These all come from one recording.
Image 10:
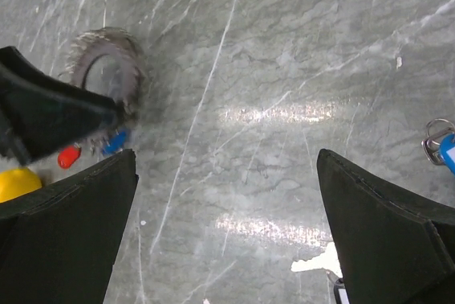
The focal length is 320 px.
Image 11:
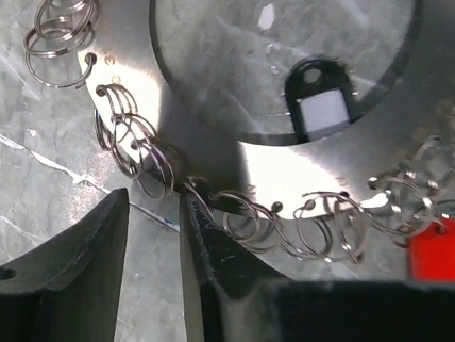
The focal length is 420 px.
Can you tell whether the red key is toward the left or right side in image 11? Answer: right
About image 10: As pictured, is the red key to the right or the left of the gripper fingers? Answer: left
